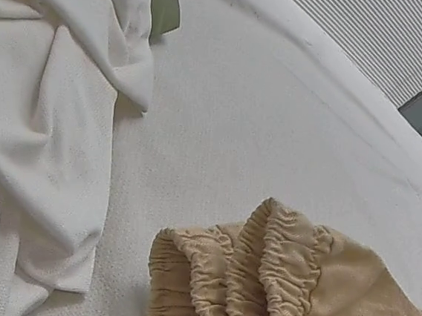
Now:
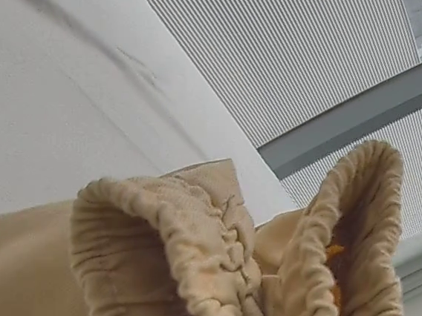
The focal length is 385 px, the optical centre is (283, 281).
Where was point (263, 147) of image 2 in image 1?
[405, 111]
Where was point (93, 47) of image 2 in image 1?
[276, 35]
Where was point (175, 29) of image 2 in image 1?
[301, 10]
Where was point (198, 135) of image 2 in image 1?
[364, 105]
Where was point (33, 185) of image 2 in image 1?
[299, 156]
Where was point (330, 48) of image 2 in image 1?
out of view
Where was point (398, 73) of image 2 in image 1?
out of view
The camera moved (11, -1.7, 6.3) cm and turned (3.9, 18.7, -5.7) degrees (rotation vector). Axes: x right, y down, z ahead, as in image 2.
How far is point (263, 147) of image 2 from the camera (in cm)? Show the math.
Match in image 1: (405, 111)
Lens distortion: too large to triangulate
Estimated depth ~ 141.1 cm
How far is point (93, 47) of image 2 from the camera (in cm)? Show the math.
Match in image 1: (276, 35)
Lens distortion: too large to triangulate
Estimated depth ~ 42.2 cm
